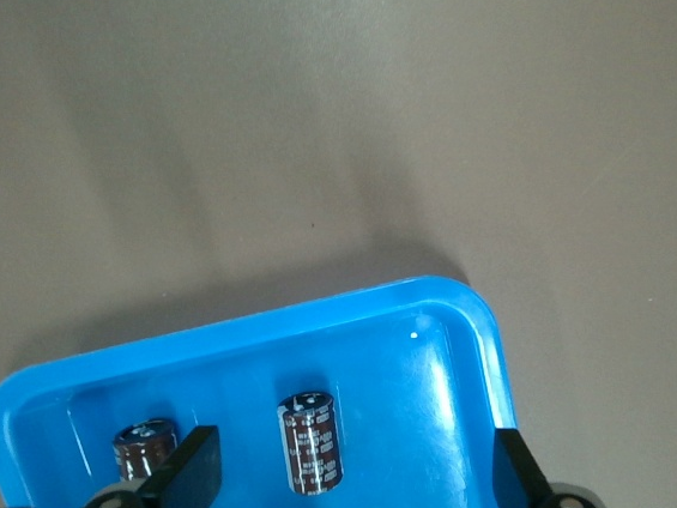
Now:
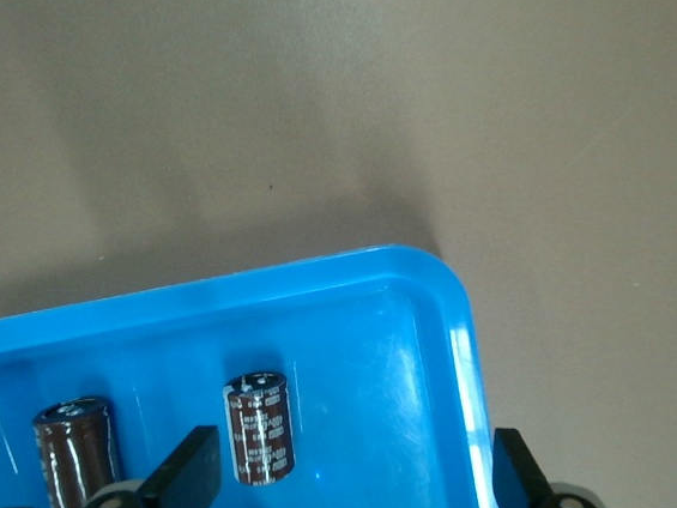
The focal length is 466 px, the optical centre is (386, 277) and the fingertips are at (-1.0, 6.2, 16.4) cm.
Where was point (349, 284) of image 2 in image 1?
[386, 313]
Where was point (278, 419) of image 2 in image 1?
[328, 435]
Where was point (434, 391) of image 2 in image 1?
[466, 404]
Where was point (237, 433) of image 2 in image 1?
[292, 448]
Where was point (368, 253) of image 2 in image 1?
[402, 284]
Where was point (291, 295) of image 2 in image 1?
[334, 324]
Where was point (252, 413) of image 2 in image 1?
[305, 431]
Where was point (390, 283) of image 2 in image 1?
[423, 309]
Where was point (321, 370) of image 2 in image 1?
[363, 389]
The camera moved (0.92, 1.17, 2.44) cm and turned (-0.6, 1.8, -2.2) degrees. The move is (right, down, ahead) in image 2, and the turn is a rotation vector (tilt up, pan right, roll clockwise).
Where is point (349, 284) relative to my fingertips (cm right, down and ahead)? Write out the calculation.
In image 1: (386, 313)
Lens distortion: small
Without the rotation = (386, 313) rotated by (0.6, -1.8, 2.2) degrees = (370, 308)
Disparity in y = 308 − 284 = 24 px
Pixels from centre = 308 − 277 = 31 px
Depth = (focal length × move down − pixels from centre × move ahead) / disparity = (466 × 1.17 − 31 × 2.44) / 24 = (545.22 − 75.64) / 24 = 469.58 / 24 = 19.6 cm
Right of the camera = (x − centre x) × depth / focal length = (349 − 386) × 19.6 / 466 = -1.6 cm
Down from the camera = (y − centre y) × depth / focal length = (284 − 277) × 19.6 / 466 = 0.3 cm
From the fingertips = (right, down, depth) − fingertips = (-1.6, 0.3, 19.6) − (-1.0, 6.2, 16.4) = (-0.6, -5.9, 3.2) cm
Between the fingers? no
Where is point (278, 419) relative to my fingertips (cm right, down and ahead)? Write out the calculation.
In image 1: (328, 435)
Lens distortion: small
Without the rotation = (328, 435) rotated by (0.6, -1.8, 2.2) degrees = (307, 428)
Disparity in x = 307 − 278 = 29 px
Pixels from centre = 307 − 386 = -79 px
Depth = (focal length × move right − pixels from centre × move ahead) / disparity = (466 × 0.92 − (-79) × 2.44) / 29 = (428.72 − (-192.76)) / 29 = 621.48 / 29 = 21.4 cm
Right of the camera = (x − centre x) × depth / focal length = (278 − 386) × 21.4 / 466 = -5.0 cm
Down from the camera = (y − centre y) × depth / focal length = (419 − 277) × 21.4 / 466 = 6.5 cm
From the fingertips = (right, down, depth) − fingertips = (-5.0, 6.5, 21.4) − (-1.0, 6.2, 16.4) = (-4.0, 0.3, 5.0) cm
Between the fingers? no
